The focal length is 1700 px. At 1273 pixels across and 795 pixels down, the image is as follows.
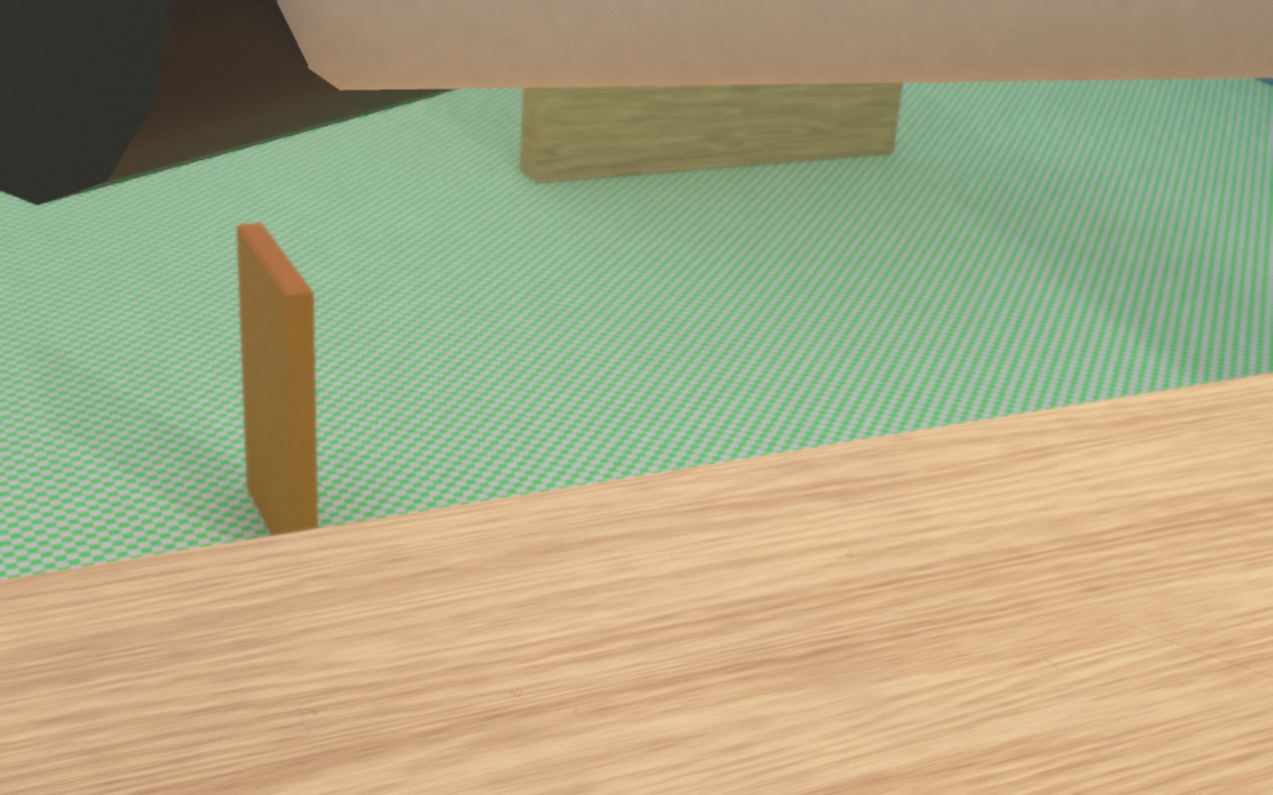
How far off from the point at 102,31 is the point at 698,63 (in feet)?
0.285

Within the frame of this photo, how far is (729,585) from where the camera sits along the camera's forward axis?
1.750 ft

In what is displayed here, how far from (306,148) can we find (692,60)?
3.268 metres

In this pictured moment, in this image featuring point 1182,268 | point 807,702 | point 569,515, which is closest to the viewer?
point 807,702

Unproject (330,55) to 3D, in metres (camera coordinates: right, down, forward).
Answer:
(-0.047, -0.053, 0.263)

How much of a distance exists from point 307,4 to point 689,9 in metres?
0.063

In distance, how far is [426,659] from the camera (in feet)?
1.596

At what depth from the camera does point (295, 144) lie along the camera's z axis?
3.420 m

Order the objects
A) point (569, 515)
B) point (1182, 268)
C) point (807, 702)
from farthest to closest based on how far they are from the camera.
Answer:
point (1182, 268) → point (569, 515) → point (807, 702)

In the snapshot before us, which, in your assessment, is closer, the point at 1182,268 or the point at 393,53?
the point at 393,53

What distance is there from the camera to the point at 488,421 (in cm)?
234.6

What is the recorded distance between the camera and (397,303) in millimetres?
2707

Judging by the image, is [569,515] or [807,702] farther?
[569,515]

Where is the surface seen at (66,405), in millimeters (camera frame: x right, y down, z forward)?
(-775, 11, 2307)

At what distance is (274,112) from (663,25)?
77 millimetres

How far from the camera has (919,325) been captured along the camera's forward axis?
9.073 ft

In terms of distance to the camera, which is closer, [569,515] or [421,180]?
[569,515]

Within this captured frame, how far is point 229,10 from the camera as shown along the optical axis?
0.247m

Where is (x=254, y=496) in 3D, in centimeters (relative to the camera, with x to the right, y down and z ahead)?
(-47.0, 12.2, 208.9)

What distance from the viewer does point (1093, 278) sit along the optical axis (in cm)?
301.6

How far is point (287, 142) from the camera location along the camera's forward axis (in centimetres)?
342.9

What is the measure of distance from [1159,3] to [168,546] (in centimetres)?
191.3

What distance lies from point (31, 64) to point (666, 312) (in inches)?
98.12
